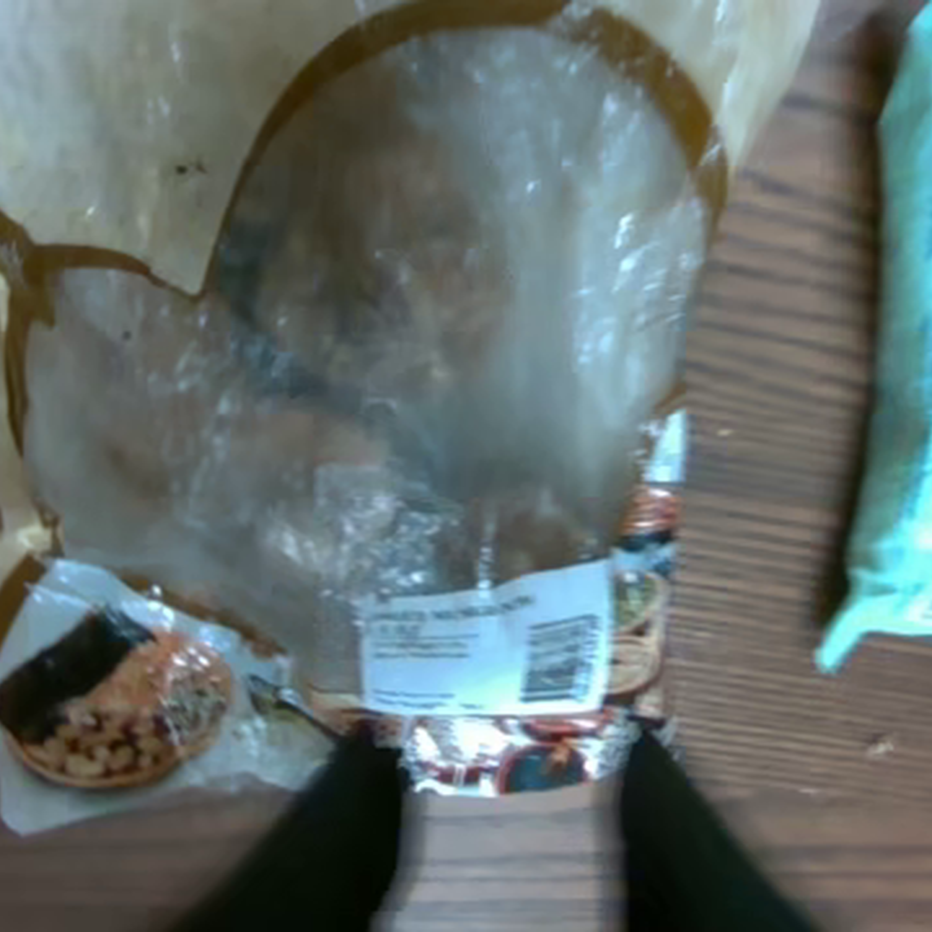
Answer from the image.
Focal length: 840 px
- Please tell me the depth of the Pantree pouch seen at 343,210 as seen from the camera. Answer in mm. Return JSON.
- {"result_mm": 121}
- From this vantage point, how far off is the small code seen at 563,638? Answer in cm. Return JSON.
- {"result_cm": 16.6}
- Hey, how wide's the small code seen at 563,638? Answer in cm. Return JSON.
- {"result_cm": 1.3}
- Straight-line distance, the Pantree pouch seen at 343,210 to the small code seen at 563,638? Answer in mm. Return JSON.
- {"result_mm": 91}
